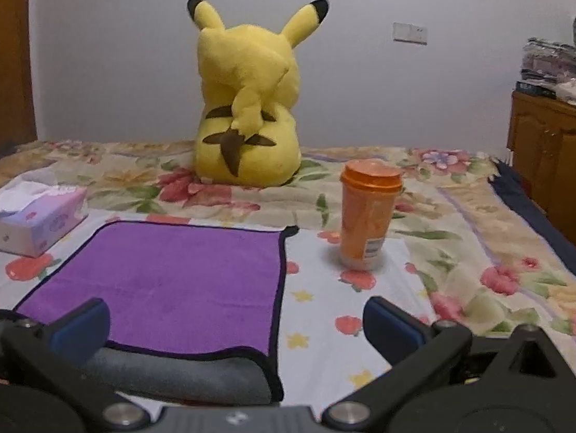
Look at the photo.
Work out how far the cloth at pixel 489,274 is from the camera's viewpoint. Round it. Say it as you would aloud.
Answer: twenty inches
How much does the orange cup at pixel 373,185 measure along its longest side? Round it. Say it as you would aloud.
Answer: six inches
